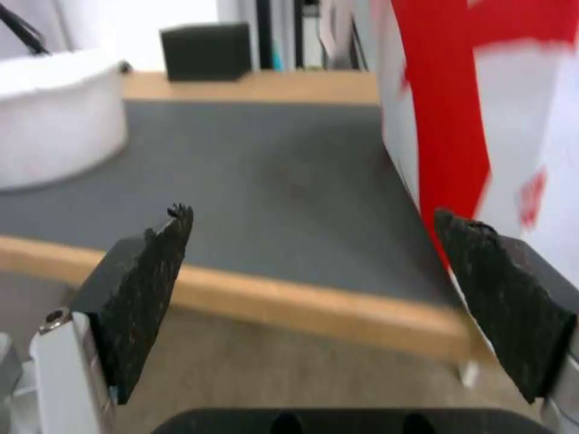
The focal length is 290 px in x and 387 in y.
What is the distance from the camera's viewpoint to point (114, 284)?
79 millimetres

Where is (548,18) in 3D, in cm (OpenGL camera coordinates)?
(11.4, 6.5, -12.8)

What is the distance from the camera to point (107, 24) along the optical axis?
0.899 meters

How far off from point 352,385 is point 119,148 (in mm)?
906

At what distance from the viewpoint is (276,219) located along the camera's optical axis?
0.302 metres

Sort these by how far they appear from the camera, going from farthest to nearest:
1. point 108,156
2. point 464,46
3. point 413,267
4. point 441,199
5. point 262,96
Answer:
point 262,96 > point 108,156 > point 413,267 > point 441,199 > point 464,46

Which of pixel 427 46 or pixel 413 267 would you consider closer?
pixel 427 46

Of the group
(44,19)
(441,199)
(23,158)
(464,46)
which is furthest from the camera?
(44,19)

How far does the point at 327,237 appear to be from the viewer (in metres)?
0.278

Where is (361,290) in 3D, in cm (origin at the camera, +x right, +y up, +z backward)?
(5.7, -4.5, -23.2)

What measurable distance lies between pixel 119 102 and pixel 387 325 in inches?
16.49

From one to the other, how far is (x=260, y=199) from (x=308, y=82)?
0.440 m

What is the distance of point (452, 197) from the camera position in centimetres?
19.0

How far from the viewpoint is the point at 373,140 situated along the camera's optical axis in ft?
1.393

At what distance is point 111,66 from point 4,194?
184 millimetres

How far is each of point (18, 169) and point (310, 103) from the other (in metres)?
0.444

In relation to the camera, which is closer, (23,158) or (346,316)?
(346,316)

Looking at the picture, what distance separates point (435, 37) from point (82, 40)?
1136 millimetres

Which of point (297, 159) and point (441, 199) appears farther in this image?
point (297, 159)

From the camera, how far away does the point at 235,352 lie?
3.702 ft

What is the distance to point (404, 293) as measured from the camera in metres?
0.228

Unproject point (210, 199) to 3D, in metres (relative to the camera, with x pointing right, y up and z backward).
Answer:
(-0.093, 0.014, -0.337)

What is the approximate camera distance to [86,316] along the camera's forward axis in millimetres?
70
